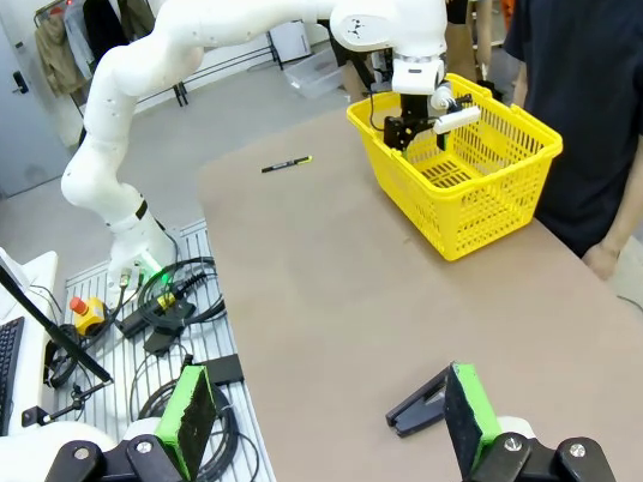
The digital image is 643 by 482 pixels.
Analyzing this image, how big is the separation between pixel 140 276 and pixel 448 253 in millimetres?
761

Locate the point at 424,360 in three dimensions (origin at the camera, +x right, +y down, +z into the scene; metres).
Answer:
(0.151, 0.176, 0.615)

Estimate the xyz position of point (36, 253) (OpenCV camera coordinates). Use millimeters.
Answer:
(-2155, 95, 2808)

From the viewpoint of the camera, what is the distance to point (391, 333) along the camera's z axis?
0.662 metres

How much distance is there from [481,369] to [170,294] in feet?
2.425

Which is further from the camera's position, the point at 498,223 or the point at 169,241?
the point at 169,241

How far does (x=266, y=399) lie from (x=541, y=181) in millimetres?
563

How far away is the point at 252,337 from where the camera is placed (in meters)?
0.720

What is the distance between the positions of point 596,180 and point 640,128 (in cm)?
14.9

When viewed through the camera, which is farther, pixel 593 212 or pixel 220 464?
pixel 593 212

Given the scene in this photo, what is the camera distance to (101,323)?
983mm

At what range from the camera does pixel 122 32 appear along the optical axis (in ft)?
11.623

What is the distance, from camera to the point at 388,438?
1.776ft

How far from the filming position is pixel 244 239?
91.0 centimetres

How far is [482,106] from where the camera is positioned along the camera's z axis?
2.551 feet

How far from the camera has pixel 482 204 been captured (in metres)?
0.642

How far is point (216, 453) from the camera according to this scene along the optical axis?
0.715m

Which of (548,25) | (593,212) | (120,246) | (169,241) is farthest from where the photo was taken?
(169,241)

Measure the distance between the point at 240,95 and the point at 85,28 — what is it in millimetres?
1669

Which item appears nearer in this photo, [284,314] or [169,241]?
[284,314]

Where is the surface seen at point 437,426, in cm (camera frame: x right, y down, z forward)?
(15.5, 24.9, 53.6)

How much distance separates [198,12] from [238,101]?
324.5 centimetres

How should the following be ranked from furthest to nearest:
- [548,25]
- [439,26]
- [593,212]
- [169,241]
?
[169,241] > [593,212] > [548,25] > [439,26]
